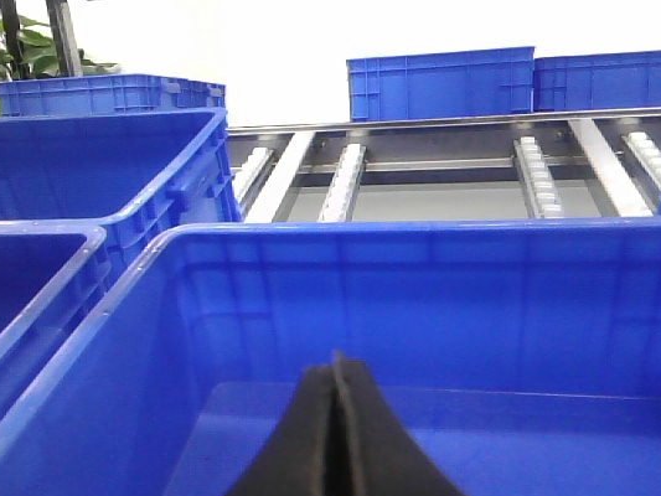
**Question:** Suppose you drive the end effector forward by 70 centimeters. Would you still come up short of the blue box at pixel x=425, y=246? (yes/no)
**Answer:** No.

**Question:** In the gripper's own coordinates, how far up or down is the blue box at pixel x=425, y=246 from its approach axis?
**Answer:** Down 9.3 centimeters.

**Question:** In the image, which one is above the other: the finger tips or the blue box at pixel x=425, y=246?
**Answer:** The blue box at pixel x=425, y=246.

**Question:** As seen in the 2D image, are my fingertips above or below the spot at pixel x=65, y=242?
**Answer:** Below.

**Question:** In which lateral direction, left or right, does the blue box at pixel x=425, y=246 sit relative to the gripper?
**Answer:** Right.

